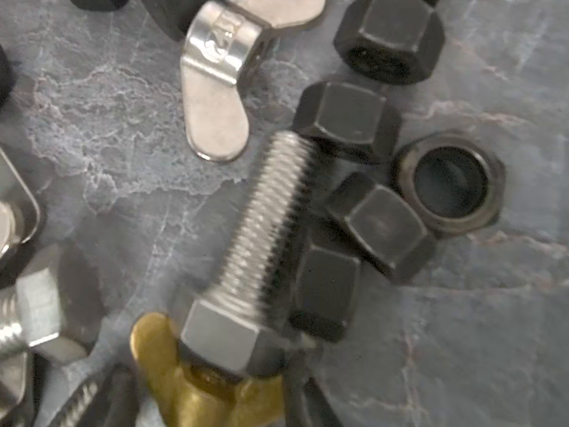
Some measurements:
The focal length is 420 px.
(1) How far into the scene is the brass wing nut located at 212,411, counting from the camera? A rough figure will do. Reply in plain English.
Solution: The camera depth at the brass wing nut located at 212,411 is 10 centimeters.
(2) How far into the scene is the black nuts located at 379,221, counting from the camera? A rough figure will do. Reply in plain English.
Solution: The camera depth at the black nuts located at 379,221 is 9 centimeters.
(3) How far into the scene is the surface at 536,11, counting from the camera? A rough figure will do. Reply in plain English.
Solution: The camera depth at the surface at 536,11 is 11 centimeters.
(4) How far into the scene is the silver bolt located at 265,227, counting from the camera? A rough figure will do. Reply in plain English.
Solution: The camera depth at the silver bolt located at 265,227 is 10 centimeters.
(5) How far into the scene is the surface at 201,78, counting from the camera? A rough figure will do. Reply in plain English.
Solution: The camera depth at the surface at 201,78 is 10 centimeters.
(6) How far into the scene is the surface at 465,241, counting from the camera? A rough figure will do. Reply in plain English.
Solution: The camera depth at the surface at 465,241 is 11 centimeters.
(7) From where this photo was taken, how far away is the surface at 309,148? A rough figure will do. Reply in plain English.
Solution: The photo places the surface at 309,148 at a depth of 10 centimeters.
